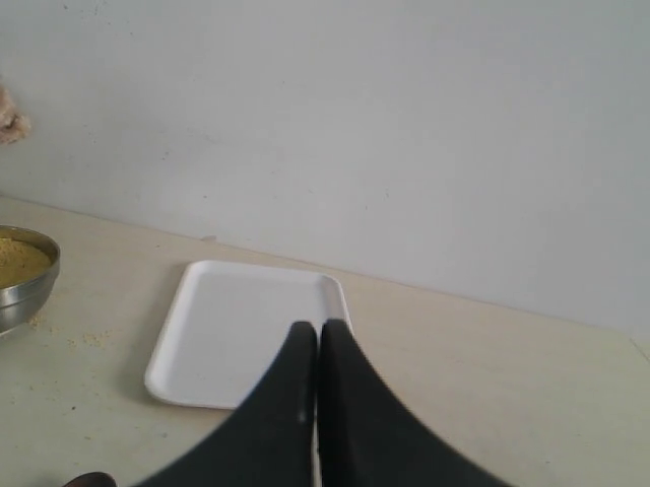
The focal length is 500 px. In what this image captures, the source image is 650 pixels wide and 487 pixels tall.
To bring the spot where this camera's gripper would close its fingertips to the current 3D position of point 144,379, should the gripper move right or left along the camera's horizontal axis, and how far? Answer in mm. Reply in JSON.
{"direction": "left", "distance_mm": 148}

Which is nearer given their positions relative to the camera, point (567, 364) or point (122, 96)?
point (567, 364)

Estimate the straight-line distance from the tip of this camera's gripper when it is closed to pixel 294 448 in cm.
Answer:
5.3

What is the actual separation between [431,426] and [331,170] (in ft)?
1.10

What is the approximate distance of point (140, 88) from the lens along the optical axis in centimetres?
65.3

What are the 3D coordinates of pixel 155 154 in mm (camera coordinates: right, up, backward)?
(-228, 92, -684)

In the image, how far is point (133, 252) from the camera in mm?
651

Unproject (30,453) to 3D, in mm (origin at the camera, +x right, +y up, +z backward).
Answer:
(-202, -160, -349)

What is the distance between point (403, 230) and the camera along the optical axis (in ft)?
2.20

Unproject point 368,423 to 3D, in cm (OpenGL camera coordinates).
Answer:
(0.7, -3.0, -7.4)

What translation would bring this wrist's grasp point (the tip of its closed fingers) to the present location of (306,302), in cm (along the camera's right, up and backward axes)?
(-2.0, -6.5, -48.3)

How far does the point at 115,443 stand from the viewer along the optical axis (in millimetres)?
369

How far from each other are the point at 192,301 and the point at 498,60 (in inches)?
17.30

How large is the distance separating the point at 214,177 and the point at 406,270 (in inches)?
11.55

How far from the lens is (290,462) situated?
0.210 ft

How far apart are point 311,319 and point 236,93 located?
0.30m

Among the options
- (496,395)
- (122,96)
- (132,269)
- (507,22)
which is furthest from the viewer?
(122,96)

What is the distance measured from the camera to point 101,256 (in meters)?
0.62

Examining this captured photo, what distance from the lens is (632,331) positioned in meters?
0.68

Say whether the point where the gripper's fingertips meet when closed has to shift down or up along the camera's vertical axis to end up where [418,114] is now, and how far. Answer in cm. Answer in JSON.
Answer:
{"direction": "up", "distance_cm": 16.3}

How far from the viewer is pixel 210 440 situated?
0.07m

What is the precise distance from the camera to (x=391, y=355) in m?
0.54

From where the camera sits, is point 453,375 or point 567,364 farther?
point 567,364

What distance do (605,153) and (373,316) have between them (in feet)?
1.09

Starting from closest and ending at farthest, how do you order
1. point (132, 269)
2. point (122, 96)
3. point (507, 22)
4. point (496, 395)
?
point (496, 395) → point (507, 22) → point (132, 269) → point (122, 96)

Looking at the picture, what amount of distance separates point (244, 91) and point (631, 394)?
56.6 cm
